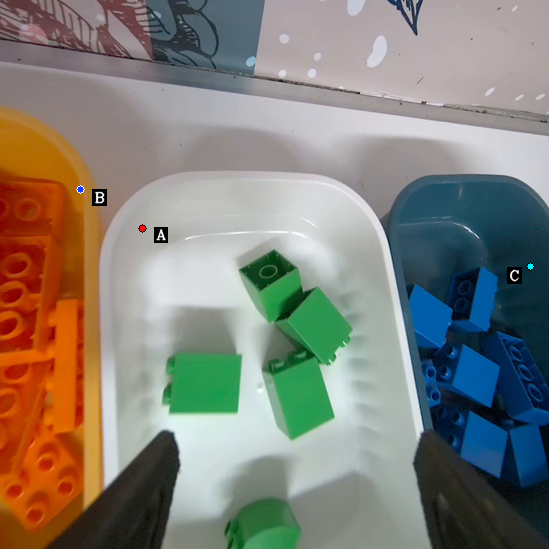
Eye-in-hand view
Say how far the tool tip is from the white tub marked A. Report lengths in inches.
5.3 inches
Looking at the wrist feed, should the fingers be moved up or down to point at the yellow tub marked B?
Up
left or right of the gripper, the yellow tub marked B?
Left
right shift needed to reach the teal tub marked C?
Yes
